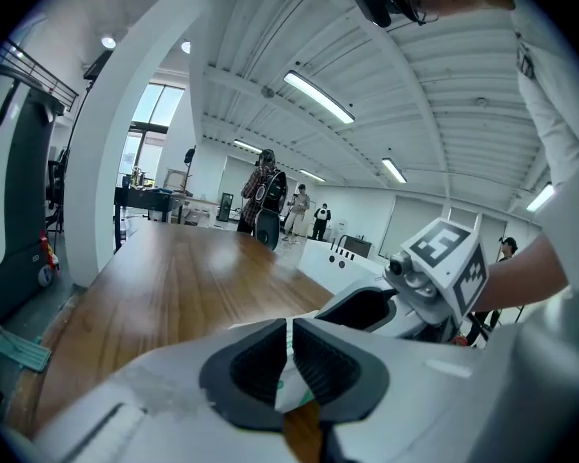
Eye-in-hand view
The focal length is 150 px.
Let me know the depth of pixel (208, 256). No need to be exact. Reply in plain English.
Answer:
18 inches or so.
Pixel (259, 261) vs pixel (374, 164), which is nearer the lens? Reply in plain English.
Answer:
Going with pixel (259, 261).
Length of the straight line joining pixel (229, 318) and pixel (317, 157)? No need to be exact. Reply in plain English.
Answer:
They're about 192 inches apart.
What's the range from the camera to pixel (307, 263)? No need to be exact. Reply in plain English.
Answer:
It's roughly 105 inches from the lens.
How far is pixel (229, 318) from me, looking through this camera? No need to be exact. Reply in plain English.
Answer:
It's 9 inches away.
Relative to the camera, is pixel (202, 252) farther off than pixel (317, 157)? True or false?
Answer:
false
